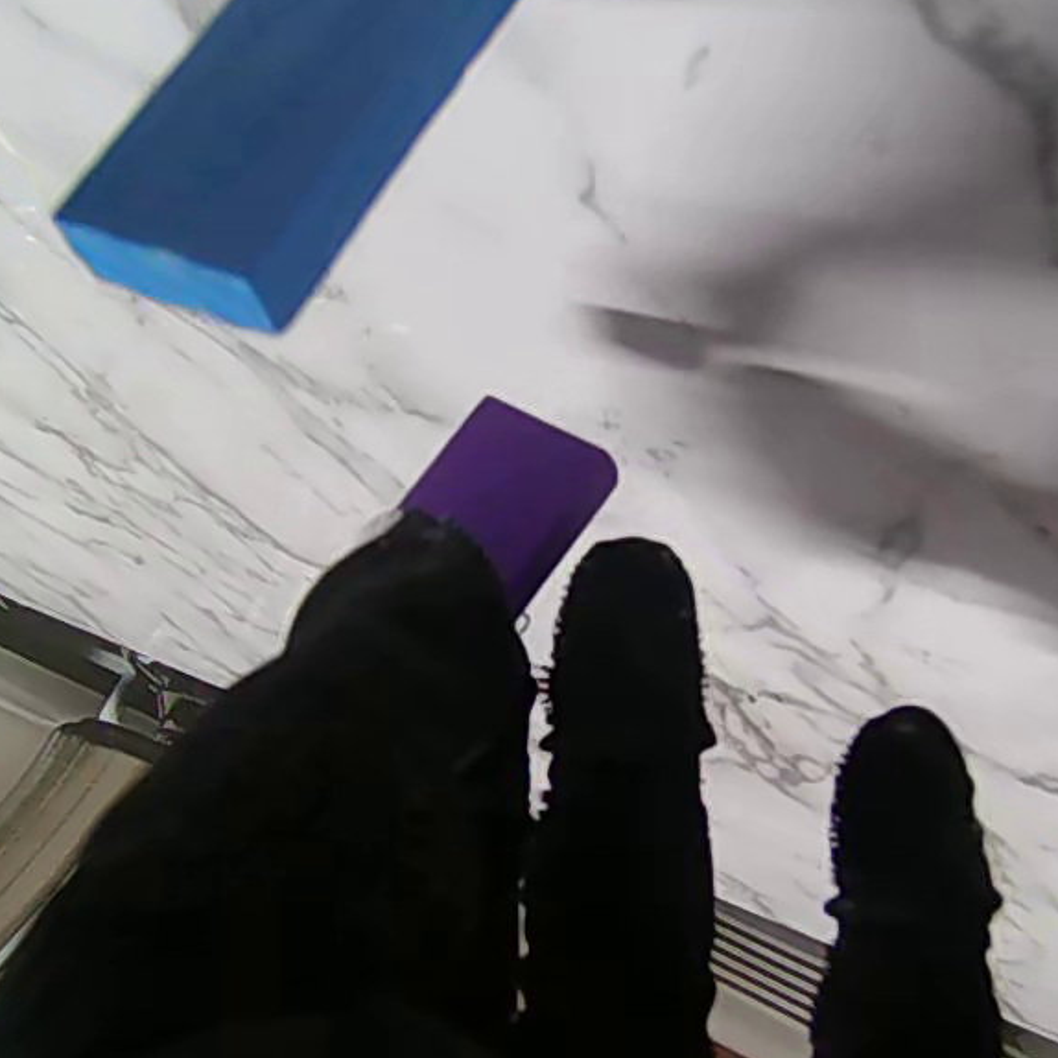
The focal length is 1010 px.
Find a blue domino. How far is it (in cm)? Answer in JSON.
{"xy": [282, 124], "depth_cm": 8.0}
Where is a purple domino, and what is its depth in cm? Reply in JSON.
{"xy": [509, 493], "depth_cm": 11.9}
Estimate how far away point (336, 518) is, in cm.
24.3
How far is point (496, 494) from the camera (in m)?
0.119
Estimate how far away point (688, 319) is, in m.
0.123
